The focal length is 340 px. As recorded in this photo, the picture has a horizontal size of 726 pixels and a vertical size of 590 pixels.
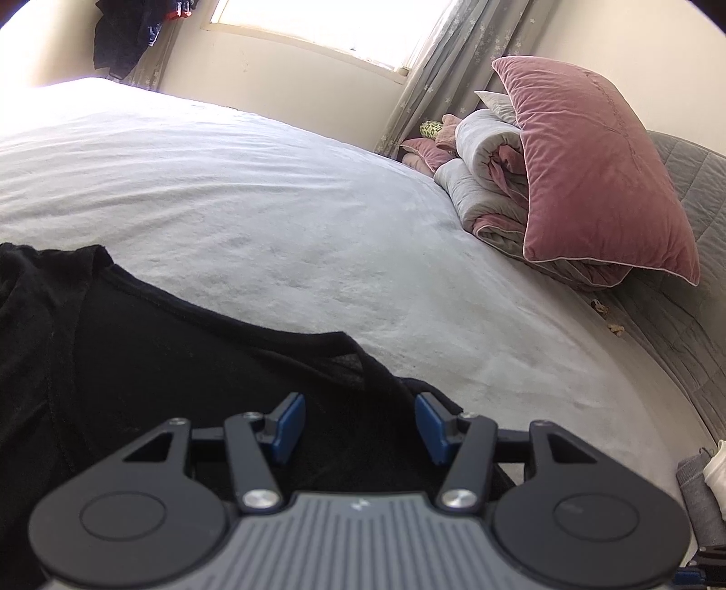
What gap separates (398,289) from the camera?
0.320 meters

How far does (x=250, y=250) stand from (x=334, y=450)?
18.7 cm

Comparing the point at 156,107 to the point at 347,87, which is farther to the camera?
the point at 347,87

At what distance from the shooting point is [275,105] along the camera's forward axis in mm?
1801

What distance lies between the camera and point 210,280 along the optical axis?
0.217 metres

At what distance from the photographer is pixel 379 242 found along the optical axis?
15.72 inches

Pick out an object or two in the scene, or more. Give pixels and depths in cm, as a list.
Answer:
- black T-shirt (150, 363): 14.3 cm
- pink pillow (585, 172): 46.7 cm
- grey bed sheet (282, 218): 34.9 cm

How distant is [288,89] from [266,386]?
7.280ft

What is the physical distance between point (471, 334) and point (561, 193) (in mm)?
390

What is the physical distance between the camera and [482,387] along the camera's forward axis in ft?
0.814

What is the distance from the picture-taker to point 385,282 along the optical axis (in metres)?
0.319

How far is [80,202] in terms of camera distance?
0.218 meters

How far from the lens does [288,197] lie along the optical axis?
409mm

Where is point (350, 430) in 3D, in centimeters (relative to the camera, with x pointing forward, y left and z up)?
(16.1, 0.5, -5.4)

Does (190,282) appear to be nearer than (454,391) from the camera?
Yes

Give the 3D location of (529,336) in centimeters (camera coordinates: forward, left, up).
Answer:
(36.3, -19.7, -1.8)

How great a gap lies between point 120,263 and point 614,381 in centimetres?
56.1

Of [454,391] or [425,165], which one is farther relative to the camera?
[425,165]
